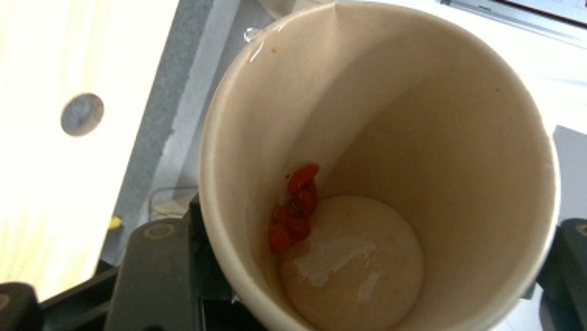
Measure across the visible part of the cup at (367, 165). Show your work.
Actual span ≈ 7.5 cm
Opposite edges: (199, 167), (556, 164)
Span in pixels = √((556 - 199)² + (167 - 164)²) = 357 px
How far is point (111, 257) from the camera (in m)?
1.48
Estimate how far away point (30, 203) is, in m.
0.33
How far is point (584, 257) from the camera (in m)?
0.06
